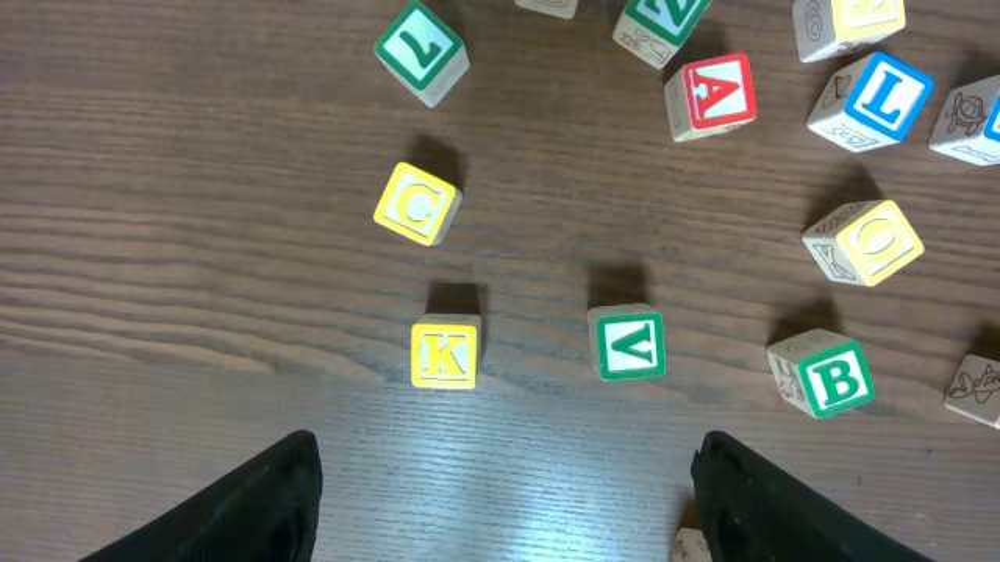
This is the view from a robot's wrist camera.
Input: Looking from the bottom of the picture upward, is the block at pixel (877, 94) seen later than the yellow cube at pixel (417, 205)?
Output: yes
Input: Mirror this picture across its horizontal midline: is the block at pixel (877, 94) now left or right of centre?
Output: right
Input: Picture a shutter sliding down over the image from the top. Which gets covered first: the block at pixel (877, 94) or the yellow cube at pixel (417, 205)?
Output: the block
Input: Say the block at pixel (877, 94) is blown rightward. Does it drift toward the middle or the edge of the image?
Output: the edge
